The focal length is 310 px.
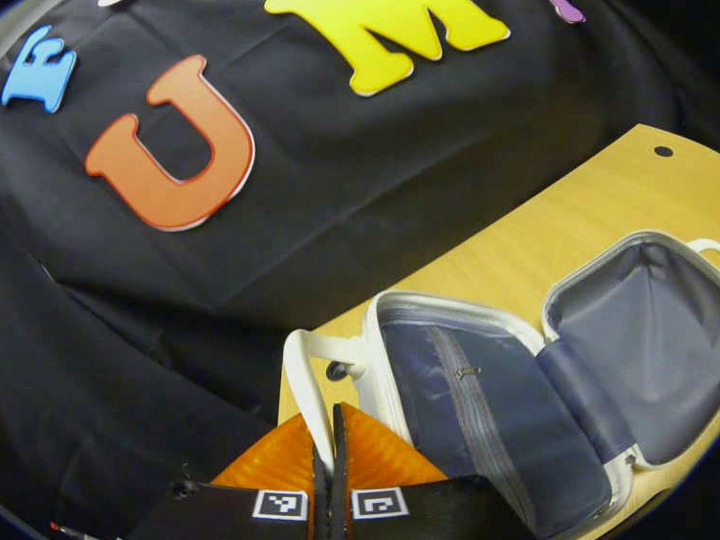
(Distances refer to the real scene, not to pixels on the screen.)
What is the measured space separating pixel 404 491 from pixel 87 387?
67.7 cm

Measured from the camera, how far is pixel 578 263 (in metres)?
0.38

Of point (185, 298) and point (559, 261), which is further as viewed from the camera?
point (185, 298)

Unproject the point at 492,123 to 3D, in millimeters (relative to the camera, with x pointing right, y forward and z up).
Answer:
(237, 443, 289)

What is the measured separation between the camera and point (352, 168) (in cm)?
46.7

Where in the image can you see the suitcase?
(563, 379)

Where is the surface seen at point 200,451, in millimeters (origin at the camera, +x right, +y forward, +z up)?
(-362, 523, -483)

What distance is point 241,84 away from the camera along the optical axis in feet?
1.23

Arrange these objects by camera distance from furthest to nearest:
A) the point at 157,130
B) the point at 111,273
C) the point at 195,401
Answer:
the point at 195,401
the point at 111,273
the point at 157,130

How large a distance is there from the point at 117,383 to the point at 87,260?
11.86 inches

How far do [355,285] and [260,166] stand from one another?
293 mm

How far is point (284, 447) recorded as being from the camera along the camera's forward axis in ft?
0.31

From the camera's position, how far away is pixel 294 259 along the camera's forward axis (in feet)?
1.73

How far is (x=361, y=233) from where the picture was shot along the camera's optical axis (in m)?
0.52

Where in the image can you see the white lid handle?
(300, 379)

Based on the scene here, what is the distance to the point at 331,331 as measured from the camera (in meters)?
0.57

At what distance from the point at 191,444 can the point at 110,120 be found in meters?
0.80

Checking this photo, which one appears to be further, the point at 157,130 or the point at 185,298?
the point at 185,298

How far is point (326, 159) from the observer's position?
0.46m
